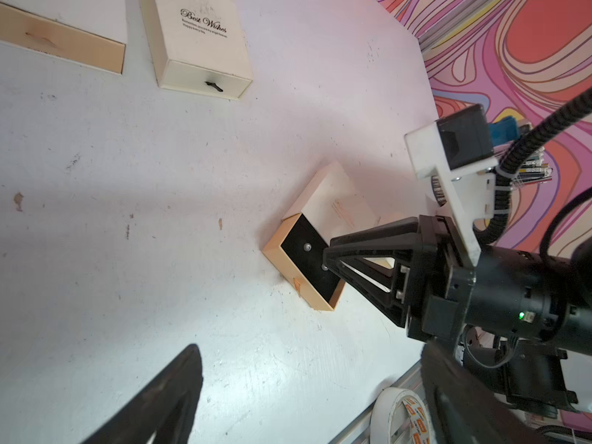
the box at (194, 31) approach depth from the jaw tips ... 19 centimetres
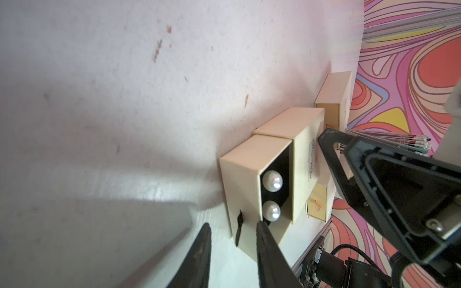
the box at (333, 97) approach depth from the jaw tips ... 19 centimetres
